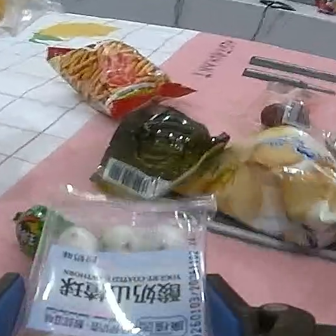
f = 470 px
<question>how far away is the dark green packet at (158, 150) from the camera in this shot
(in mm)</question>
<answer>265 mm</answer>
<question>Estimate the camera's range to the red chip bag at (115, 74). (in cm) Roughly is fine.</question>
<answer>34 cm</answer>
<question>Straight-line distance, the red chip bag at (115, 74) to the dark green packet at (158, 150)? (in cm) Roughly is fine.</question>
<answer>10 cm</answer>
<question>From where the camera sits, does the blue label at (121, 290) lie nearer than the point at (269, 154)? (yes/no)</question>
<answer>yes</answer>
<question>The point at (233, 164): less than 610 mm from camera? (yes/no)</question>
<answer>yes</answer>
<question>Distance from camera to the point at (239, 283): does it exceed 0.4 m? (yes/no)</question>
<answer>no</answer>
